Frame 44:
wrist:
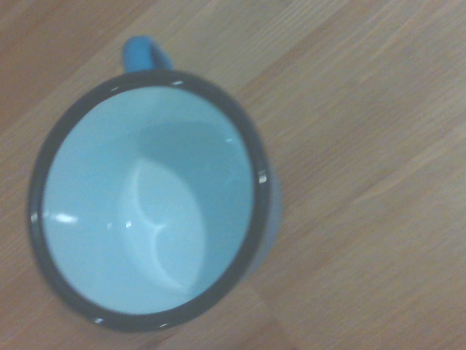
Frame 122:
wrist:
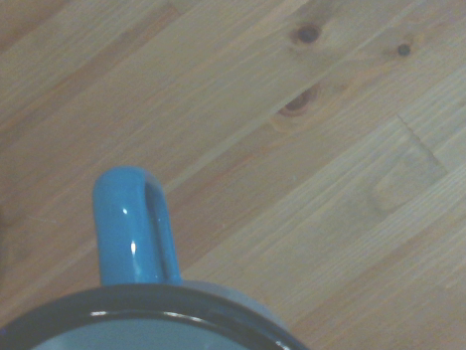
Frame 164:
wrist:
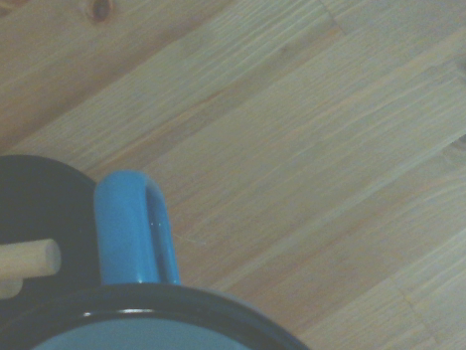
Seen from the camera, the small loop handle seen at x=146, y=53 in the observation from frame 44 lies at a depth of 9.4 in.
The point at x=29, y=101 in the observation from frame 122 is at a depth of 16.2 in.
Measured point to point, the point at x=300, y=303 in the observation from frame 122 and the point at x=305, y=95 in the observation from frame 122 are 5.2 in apart.
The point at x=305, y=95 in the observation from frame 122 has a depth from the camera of 15.3 in.
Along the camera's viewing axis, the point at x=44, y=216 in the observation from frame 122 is 15.6 in out.
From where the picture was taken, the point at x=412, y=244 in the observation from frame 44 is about 10.7 in away.
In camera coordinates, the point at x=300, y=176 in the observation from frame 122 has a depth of 15.0 in.
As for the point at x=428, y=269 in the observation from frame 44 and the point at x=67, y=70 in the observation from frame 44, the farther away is the point at x=67, y=70 in the observation from frame 44.
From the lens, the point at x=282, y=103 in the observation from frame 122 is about 15.3 in away.
